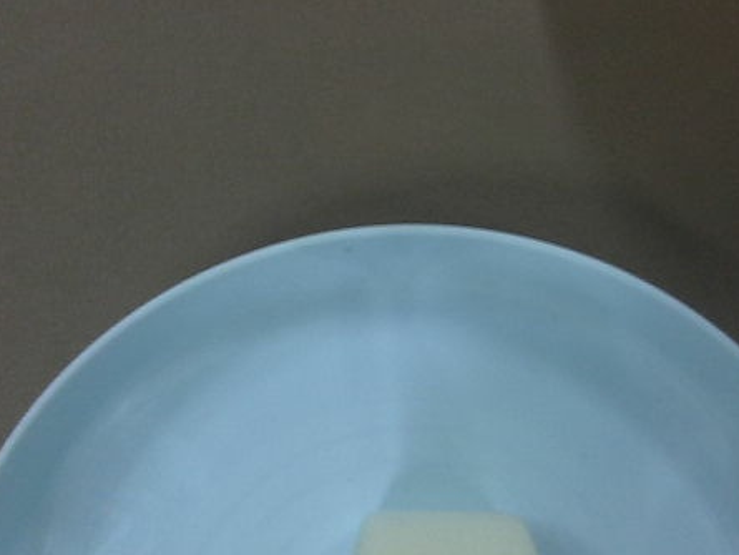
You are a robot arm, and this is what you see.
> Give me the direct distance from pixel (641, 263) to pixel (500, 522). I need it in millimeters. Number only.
65
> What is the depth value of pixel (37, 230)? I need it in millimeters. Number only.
170
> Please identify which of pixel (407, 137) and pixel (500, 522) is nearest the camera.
pixel (500, 522)
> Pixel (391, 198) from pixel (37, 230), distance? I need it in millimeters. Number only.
77
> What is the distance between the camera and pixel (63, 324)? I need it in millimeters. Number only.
170
